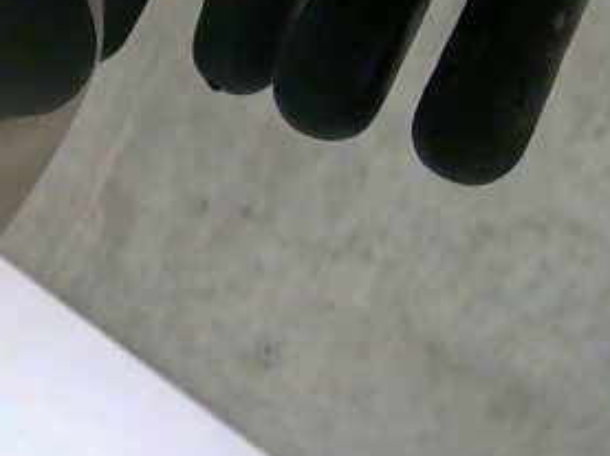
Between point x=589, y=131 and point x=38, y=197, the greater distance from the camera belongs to point x=38, y=197.
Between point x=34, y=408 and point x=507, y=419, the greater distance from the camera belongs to point x=507, y=419.
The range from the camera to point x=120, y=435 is 65.4 cm.
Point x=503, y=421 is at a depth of 70.9 cm.
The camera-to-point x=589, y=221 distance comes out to 67.6 cm.
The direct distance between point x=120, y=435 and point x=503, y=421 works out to 29.6 cm.
